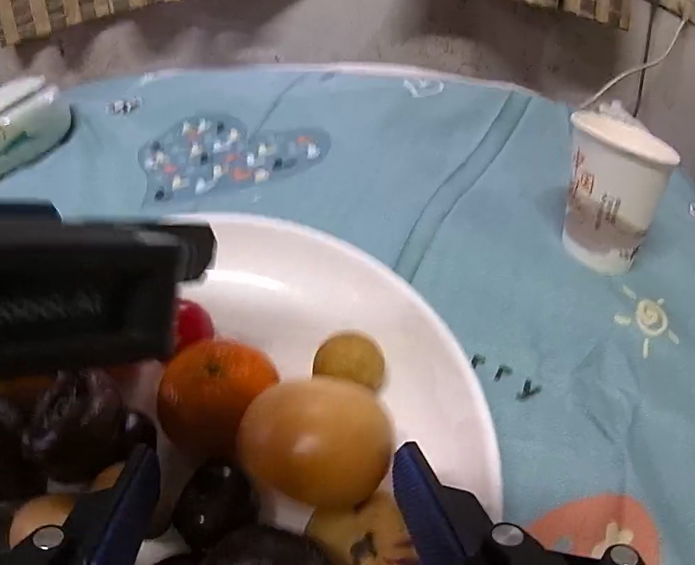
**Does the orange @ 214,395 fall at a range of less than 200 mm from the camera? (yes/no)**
yes

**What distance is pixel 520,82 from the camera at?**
Pixel 520,82 appears at a camera distance of 849 mm.

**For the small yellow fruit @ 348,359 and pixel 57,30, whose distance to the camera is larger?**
Looking at the small yellow fruit @ 348,359 and pixel 57,30, the one further back is pixel 57,30.

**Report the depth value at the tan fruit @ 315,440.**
The tan fruit @ 315,440 is at a depth of 110 mm.

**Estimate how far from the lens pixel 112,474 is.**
The range from the camera to pixel 112,474 is 109 mm.

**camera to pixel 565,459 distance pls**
The camera sees pixel 565,459 at a depth of 154 mm.

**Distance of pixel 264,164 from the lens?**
In this image, the depth of pixel 264,164 is roughly 323 mm.

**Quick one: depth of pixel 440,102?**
Pixel 440,102 sits 395 mm from the camera.

